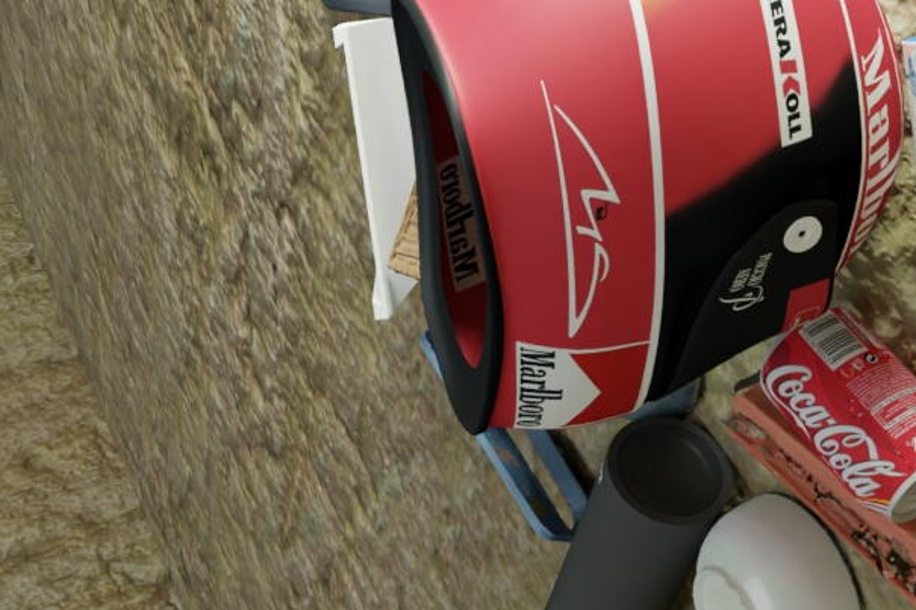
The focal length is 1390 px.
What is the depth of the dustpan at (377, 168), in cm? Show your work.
Edge pixels: (362, 20), (404, 301)
Physical span ≈ 21.0 cm
Span in the image = √((404 - 362)² + (301 - 20)²) = 284 px
Distance from the camera = focal length · physical span / span in the image = 1390 · 21.0 / 284 = 102.8 cm
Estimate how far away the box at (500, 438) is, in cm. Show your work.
Edge pixels: (424, 333), (557, 541)
Physical span ≈ 19.8 cm
Span in the image = √((557 - 424)² + (541 - 333)²) = 247 px
Distance from the camera = focal length · physical span / span in the image = 1390 · 19.8 / 247 = 111.4 cm
